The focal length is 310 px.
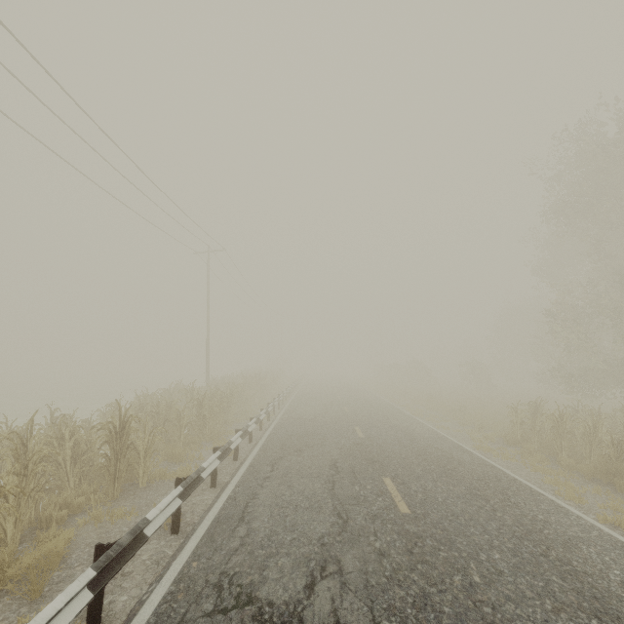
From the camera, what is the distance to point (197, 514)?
20.0 ft

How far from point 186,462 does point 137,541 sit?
18.8 feet

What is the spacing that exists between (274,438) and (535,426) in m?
9.80

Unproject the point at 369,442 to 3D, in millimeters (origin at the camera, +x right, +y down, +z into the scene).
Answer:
(1992, 4547, 10898)

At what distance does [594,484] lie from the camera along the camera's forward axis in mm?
8352

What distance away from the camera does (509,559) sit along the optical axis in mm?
4559

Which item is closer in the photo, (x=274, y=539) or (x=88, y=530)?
(x=274, y=539)

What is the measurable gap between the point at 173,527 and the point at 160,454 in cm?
510

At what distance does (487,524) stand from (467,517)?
1.06 ft

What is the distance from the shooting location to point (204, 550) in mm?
4730

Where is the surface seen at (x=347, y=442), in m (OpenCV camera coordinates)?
(1.24, 4.52, 10.84)

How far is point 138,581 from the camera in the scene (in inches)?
166

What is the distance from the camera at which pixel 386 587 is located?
3910 mm

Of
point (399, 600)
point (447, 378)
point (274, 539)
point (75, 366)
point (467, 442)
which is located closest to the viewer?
point (399, 600)

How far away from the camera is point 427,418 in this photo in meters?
16.4

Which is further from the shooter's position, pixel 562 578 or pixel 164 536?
pixel 164 536

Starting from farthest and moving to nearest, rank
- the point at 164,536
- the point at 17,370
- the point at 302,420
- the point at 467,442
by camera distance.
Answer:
1. the point at 17,370
2. the point at 302,420
3. the point at 467,442
4. the point at 164,536

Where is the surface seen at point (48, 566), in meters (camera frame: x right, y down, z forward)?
(-3.74, 3.61, 4.42)

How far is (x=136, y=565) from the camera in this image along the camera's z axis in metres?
4.58

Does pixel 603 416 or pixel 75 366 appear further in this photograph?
pixel 75 366

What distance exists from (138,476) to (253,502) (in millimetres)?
3135
